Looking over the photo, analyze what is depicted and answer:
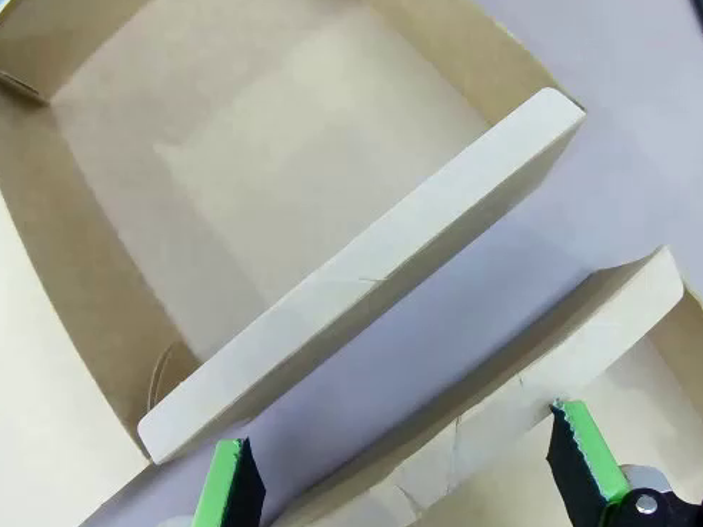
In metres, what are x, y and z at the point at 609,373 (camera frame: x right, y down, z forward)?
(0.118, 0.049, 0.213)

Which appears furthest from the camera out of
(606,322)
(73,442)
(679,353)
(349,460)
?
(349,460)

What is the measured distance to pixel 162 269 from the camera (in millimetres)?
254

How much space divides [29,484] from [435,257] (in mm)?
178

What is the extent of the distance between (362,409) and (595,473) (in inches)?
5.68

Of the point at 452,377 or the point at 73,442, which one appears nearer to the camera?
the point at 73,442

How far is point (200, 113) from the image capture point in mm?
262

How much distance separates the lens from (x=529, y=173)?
0.17 m

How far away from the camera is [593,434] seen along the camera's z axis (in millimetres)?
109

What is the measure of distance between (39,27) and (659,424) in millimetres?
383

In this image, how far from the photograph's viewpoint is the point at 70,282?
0.19 m

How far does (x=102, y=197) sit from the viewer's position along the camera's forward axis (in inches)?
10.44

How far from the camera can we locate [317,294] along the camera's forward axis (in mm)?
154

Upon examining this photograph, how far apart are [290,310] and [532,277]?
12.4 cm

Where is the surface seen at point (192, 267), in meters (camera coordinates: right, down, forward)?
(-0.080, 0.002, 0.251)

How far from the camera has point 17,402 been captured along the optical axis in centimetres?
16.6

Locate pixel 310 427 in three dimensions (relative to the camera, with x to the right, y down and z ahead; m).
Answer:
(-0.019, 0.076, 0.233)

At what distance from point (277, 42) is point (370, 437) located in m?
0.21

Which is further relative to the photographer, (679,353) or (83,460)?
(679,353)

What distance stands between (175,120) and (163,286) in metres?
0.09

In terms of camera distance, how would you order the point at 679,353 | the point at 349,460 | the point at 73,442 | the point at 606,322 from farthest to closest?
the point at 349,460, the point at 679,353, the point at 73,442, the point at 606,322

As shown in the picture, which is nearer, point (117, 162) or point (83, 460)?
point (83, 460)

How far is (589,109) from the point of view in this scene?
232 mm
